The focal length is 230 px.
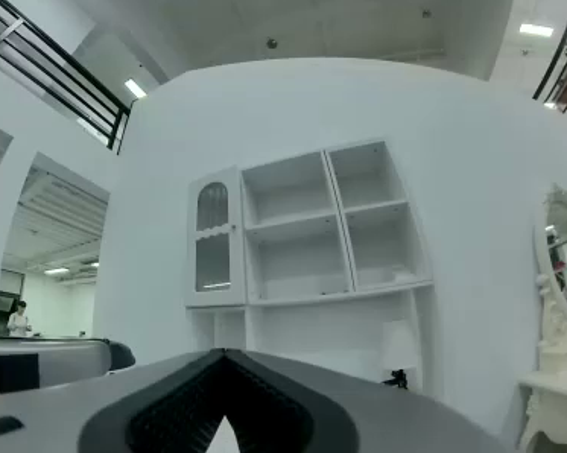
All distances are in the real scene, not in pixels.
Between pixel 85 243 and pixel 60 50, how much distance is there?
3.08 meters

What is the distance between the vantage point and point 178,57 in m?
3.55

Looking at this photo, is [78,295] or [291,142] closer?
[291,142]

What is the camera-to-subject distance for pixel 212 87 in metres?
1.90

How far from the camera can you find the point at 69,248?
3.15m

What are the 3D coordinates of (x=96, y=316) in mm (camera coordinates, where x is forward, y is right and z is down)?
(1322, -1422, 711)

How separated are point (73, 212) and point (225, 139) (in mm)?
2311

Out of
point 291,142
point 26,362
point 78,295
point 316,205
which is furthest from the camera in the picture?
point 78,295

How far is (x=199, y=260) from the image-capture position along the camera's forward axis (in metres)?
0.97

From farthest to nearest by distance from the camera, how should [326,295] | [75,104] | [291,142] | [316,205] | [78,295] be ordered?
[78,295] → [75,104] → [291,142] → [316,205] → [326,295]

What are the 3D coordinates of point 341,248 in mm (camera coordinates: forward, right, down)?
(896, 222, 82)

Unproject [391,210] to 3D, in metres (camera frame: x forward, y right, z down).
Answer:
(0.938, 0.438, -0.066)

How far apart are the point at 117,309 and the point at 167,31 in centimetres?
468.4

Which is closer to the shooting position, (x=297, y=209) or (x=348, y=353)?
(x=348, y=353)

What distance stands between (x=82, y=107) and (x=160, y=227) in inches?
81.19

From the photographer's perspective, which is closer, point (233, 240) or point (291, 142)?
point (233, 240)

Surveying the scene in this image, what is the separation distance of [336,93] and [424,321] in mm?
1431

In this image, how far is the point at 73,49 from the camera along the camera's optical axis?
1799 millimetres

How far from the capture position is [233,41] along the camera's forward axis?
370.2 cm

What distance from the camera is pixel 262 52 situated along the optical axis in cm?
398.6

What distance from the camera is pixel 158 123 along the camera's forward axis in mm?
1913

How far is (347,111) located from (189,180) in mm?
1146

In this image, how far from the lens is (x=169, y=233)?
54.83 inches
